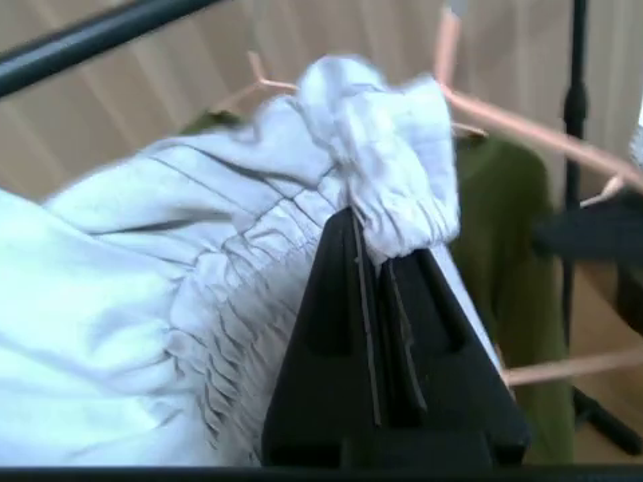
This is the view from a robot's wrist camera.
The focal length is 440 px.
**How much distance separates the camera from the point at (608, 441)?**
99.4 cm.

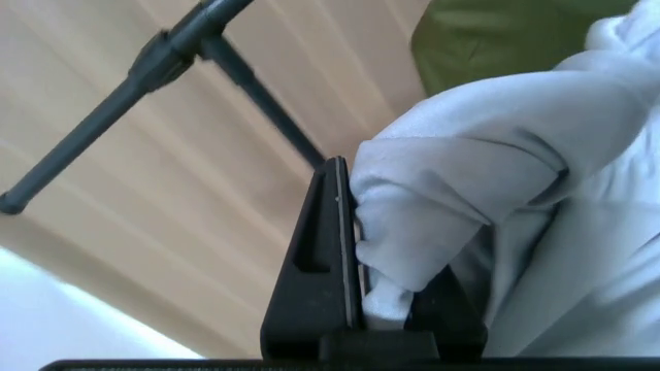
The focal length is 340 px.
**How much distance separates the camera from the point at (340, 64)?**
59.0 cm.

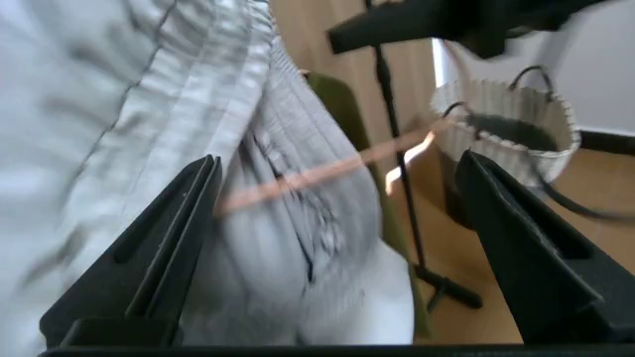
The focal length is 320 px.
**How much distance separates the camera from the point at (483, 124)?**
112.8 cm.

